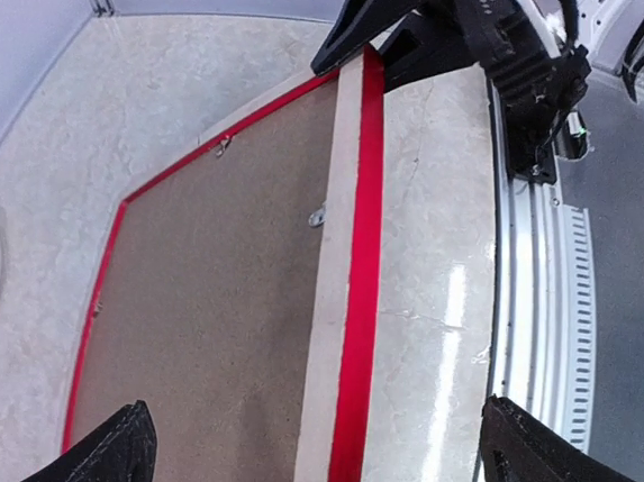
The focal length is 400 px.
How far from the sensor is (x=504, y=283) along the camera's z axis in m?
0.39

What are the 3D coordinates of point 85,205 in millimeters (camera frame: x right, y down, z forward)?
(-284, -42, 420)

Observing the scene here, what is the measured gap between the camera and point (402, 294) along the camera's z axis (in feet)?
1.26

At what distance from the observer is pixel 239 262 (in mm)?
203

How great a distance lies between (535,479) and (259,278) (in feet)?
0.48

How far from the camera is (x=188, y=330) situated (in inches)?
8.34

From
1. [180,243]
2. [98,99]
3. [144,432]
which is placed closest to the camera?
[144,432]

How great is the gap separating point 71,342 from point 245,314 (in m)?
0.30

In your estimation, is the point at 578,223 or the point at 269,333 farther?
the point at 578,223

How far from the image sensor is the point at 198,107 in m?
0.48

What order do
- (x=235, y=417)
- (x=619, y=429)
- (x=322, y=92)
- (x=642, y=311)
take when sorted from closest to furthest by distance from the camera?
(x=235, y=417)
(x=322, y=92)
(x=619, y=429)
(x=642, y=311)

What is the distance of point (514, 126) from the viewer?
46.1 cm

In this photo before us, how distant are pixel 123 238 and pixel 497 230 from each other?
40.0 centimetres

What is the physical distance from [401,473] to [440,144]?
0.36 m

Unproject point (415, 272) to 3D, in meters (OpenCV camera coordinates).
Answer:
(0.094, 0.032, 0.392)

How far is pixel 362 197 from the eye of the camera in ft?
0.51

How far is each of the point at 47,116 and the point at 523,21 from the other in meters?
0.62

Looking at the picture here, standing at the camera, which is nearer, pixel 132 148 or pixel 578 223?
pixel 578 223

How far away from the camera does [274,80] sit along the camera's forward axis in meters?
0.50

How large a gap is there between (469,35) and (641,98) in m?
0.69

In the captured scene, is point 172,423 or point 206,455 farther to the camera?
point 172,423

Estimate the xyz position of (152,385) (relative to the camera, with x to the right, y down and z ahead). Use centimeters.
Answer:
(-10.3, 9.0, 21.8)

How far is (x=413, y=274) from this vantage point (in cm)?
39.2
